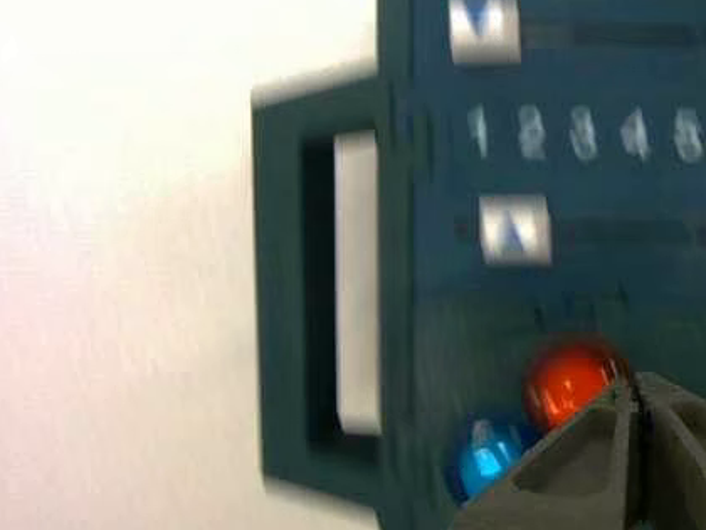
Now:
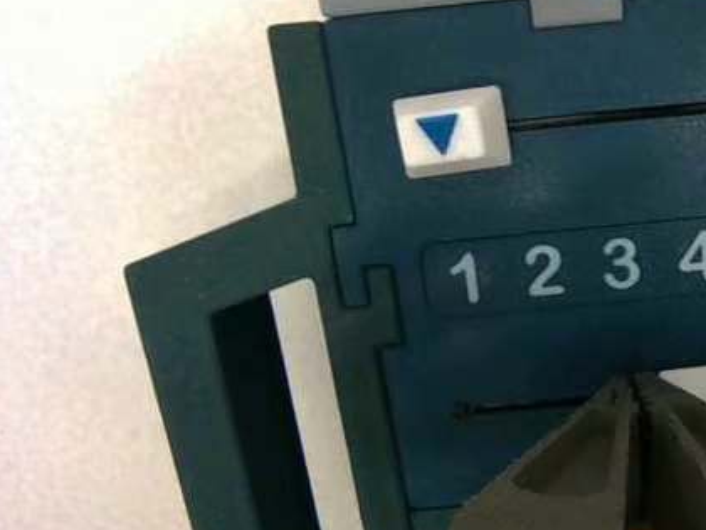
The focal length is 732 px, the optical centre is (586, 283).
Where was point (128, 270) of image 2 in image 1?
[255, 109]
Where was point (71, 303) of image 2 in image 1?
[168, 195]
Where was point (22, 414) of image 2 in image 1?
[110, 282]
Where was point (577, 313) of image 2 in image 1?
[551, 173]
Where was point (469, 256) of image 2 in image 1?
[483, 124]
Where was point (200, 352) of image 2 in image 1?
[292, 172]
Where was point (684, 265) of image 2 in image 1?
[628, 148]
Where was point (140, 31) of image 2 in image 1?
out of view
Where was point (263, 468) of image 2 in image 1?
[315, 273]
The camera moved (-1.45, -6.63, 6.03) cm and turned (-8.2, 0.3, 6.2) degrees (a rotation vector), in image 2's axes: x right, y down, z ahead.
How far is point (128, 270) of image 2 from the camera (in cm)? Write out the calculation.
Match in image 1: (255, 109)
Lens distortion: small
With the camera's turn undone = (255, 109) rotated by (8.2, -0.3, -6.2) degrees = (213, 33)
Disparity in y = 33 - 270 = -237 px
Pixels from centre = 33 - 283 = -250 px
Depth = (focal length · move down - pixels from centre · move ahead) / disparity = (732 · (-6.63) - (-250) · 6.03) / (-237) = (-4853.16 - (-1507.5)) / (-237) = -3345.66 / (-237) = 14.1 cm
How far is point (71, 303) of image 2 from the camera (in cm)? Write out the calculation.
Match in image 1: (168, 195)
Lens distortion: small
With the camera's turn undone = (168, 195) rotated by (8.2, -0.3, -6.2) degrees = (140, 134)
Disparity in y = 134 - 303 = -169 px
Pixels from centre = 134 - 283 = -149 px
Depth = (focal length · move down - pixels from centre · move ahead) / disparity = (732 · (-6.63) - (-149) · 6.03) / (-169) = (-4853.16 - (-898.47)) / (-169) = -3954.69 / (-169) = 23.4 cm
